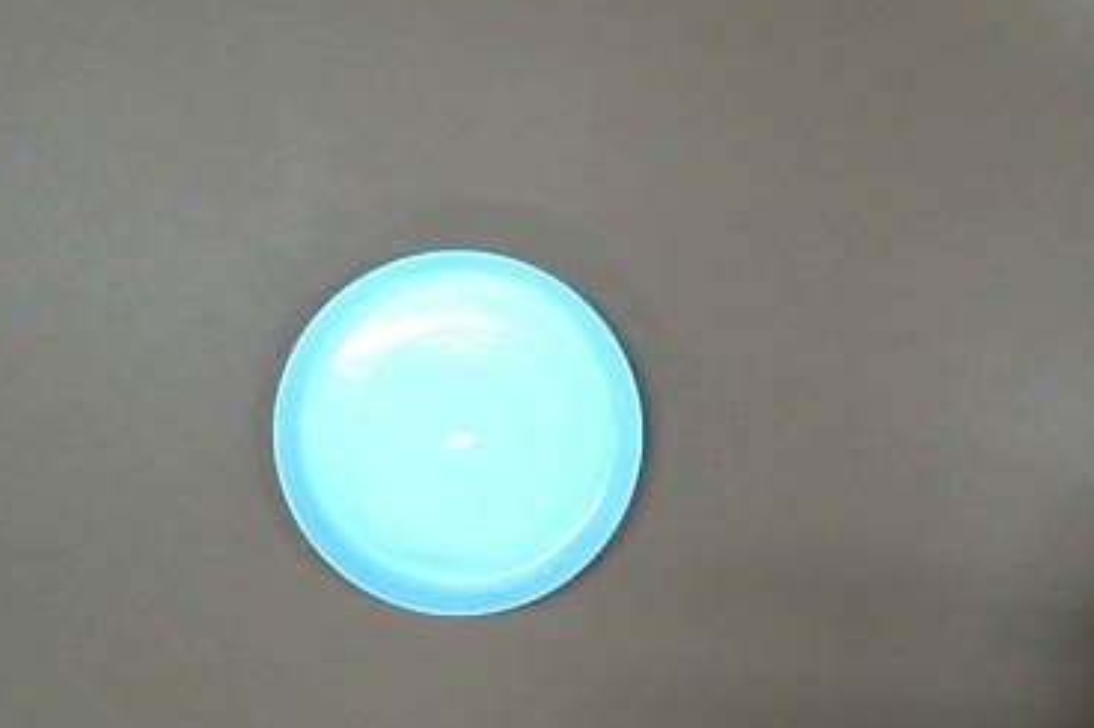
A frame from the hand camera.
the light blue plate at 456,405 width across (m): 0.184
